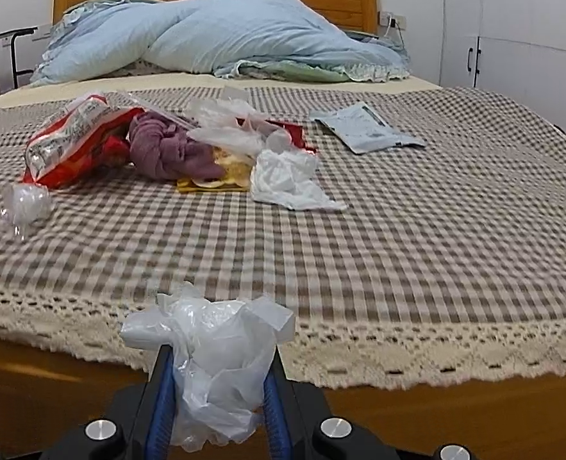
Which of these two is further from the camera: point (x=134, y=428), point (x=61, y=346)?
(a) point (x=134, y=428) (b) point (x=61, y=346)
Answer: (b)
Between the crumpled plastic bag at (x=216, y=368) and point (x=97, y=391), how far is it?
(a) 25.1 cm (b) 52.2 cm (c) 5.8 cm (d) 12.1 cm
Answer: (d)
How far does point (x=97, y=391) lie from the point of view of this shot?
(a) 29.8 cm (b) 48.6 cm (c) 18.2 cm
Answer: (c)
Find the depth of point (x=514, y=72).
(a) 136.8 cm (b) 67.4 cm
Answer: (a)
What's the depth of the crumpled plastic bag at (x=216, y=368) in this frame?
(a) 19.7 cm (b) 37.1 cm (c) 5.6 cm (d) 10.5 cm
Answer: (d)
Point (x=123, y=432) — depth?
(a) 7.2 cm (b) 67.7 cm (c) 32.1 cm (d) 15.2 cm
Answer: (a)
How far from point (x=514, y=72) is point (x=61, y=346)?
(a) 178.4 cm (b) 378.0 cm (c) 84.2 cm (d) 39.7 cm
Answer: (a)
Order point (x=43, y=6) and point (x=206, y=162) by distance to the camera: which is closest?
(a) point (x=206, y=162) (b) point (x=43, y=6)
Answer: (a)
